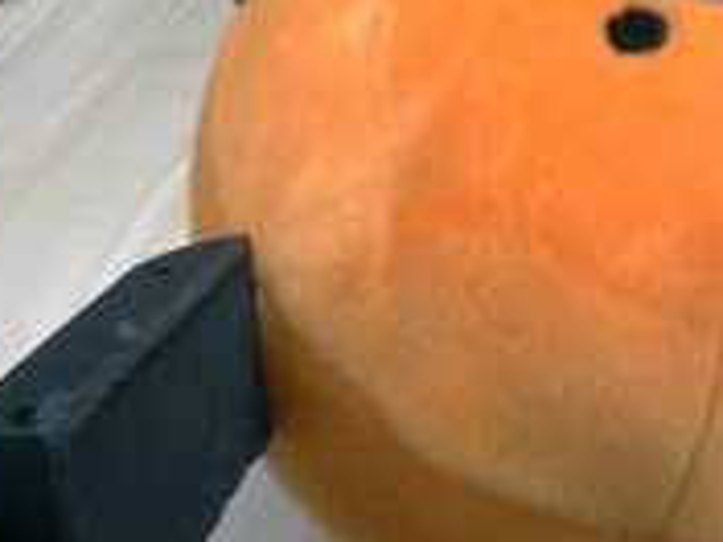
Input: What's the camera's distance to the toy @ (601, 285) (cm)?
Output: ~7.1 cm
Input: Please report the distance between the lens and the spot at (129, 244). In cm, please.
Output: ~20.3 cm
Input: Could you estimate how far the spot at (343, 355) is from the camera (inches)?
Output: ~3.2 in
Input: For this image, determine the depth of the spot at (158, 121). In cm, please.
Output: ~22.3 cm
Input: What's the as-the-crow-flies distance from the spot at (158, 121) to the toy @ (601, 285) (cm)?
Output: ~17.0 cm
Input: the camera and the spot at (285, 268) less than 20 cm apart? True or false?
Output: True
